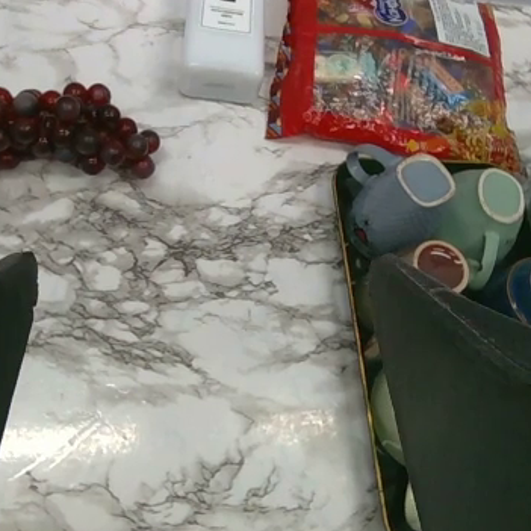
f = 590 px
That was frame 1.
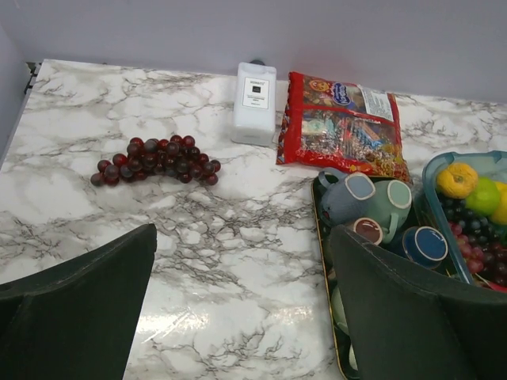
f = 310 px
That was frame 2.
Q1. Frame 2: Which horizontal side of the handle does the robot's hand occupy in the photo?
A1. left

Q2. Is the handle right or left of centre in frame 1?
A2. right

